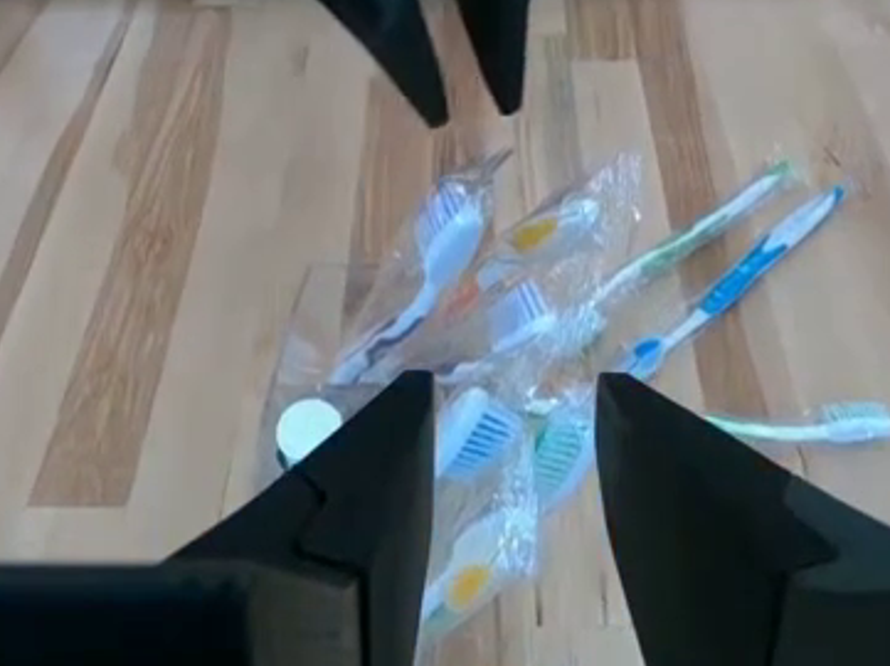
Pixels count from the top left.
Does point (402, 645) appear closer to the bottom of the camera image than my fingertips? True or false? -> True.
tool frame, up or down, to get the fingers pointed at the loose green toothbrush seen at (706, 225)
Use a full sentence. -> To aim directly at the loose green toothbrush seen at (706, 225), the end effector must shift, in its own frame, down.
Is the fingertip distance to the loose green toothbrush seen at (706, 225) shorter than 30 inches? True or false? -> True
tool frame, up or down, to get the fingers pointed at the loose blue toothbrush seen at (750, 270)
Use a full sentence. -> In the gripper's frame, pointing straight at the loose blue toothbrush seen at (750, 270) requires the gripper to move down.
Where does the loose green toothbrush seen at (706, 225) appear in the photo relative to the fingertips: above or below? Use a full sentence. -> The loose green toothbrush seen at (706, 225) appears above the fingertips in the photo.
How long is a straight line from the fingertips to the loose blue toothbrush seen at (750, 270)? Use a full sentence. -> The gap between the jaw tips and the loose blue toothbrush seen at (750, 270) is about 13.1 inches.
